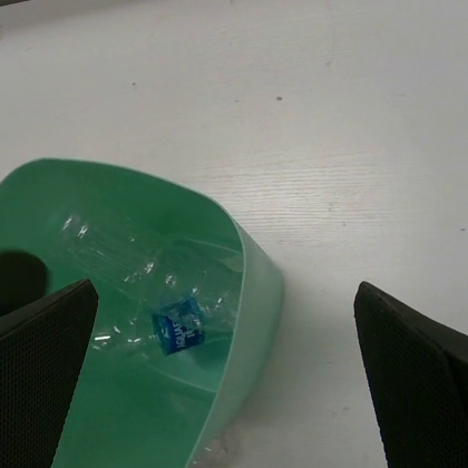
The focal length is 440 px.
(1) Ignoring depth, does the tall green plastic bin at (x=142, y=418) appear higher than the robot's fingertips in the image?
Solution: no
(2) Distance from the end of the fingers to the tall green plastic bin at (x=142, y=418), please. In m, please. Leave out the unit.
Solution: 0.304
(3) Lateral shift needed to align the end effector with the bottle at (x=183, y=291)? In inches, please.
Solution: left by 2.0
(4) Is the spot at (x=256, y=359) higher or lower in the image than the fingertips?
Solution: lower
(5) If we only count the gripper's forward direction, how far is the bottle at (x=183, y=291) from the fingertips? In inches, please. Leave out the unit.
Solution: 5.8
